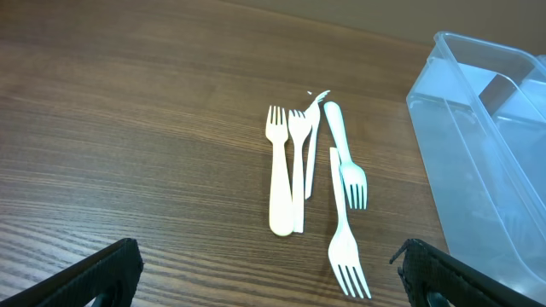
(1) Is the container seen at <476, 97> neither left of the centre nor in the exact middle of the photo?
Solution: yes
(2) Is less or more of the container seen at <476, 97> found on the photo's right half than on its left half?
Solution: more
